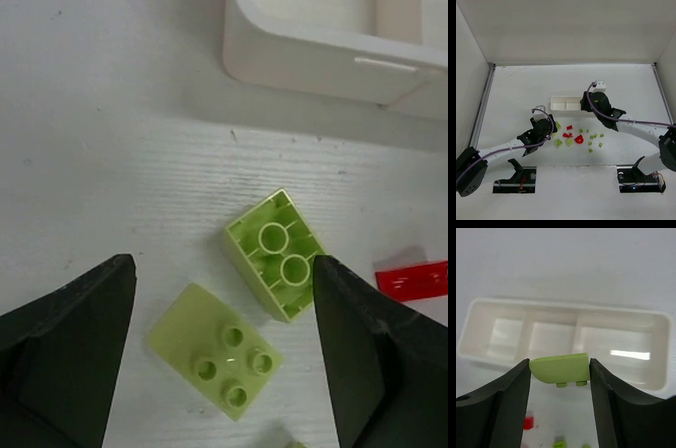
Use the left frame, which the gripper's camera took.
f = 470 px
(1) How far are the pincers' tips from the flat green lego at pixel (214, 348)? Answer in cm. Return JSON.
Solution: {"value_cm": 5.0}
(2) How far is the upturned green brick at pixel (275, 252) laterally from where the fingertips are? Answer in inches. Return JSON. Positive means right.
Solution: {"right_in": 0.7}
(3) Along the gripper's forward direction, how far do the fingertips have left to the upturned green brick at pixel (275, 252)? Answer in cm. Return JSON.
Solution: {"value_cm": 2.7}
